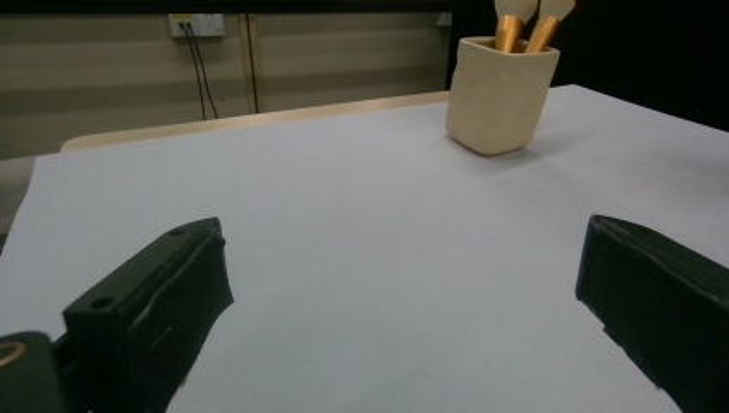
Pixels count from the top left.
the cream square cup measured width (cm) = 10
